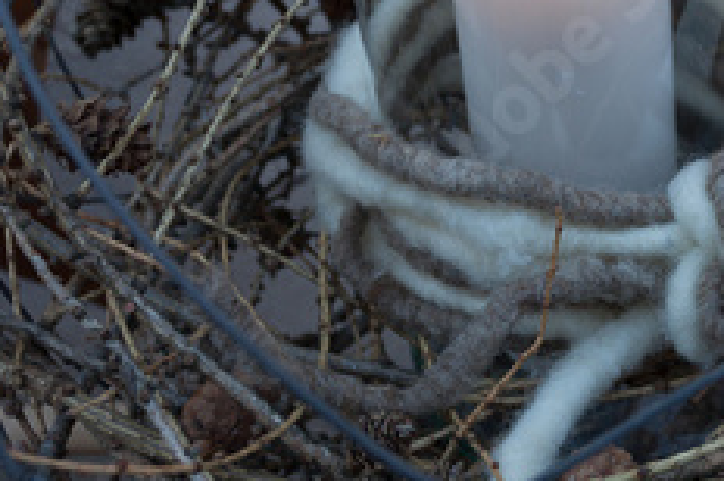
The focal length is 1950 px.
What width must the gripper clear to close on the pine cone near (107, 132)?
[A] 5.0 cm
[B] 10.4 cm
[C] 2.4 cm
C

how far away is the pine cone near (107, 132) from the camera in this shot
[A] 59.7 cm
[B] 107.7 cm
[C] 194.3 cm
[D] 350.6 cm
A

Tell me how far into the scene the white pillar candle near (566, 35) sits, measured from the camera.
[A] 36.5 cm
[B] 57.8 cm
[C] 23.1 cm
B

